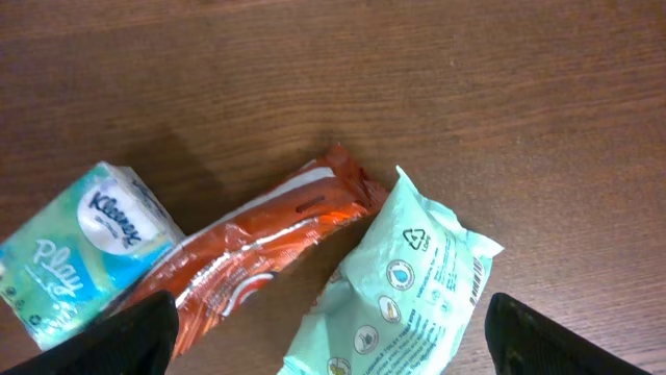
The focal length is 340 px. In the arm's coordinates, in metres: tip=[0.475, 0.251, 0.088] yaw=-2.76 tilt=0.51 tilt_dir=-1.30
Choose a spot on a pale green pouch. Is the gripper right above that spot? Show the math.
Pale green pouch: pixel (385, 323)
Spot straight below the gripper: (319, 262)
Error right in the picture ≈ 0.025 m
Error up in the picture ≈ -0.018 m
Picture right, in the arm's axes = (cos(yaw), sin(yaw)) = (cos(-2.76), sin(-2.76)) = (-0.928, -0.372)
Picture up, in the arm's axes = (-sin(yaw), cos(yaw)) = (0.372, -0.928)
Move = error right * picture right + error up * picture up = 0.025 * (-0.928, -0.372) + (-0.018) * (0.372, -0.928) = (-0.030, 0.007) m
New position = tip + move = (0.475, 0.251) + (-0.030, 0.007) = (0.445, 0.258) m
Distance to move = sqrt((-0.030)^2 + 0.007^2) = 0.031 m
Lined up (within 0.02 m)? 0.031 >= 0.02, so no
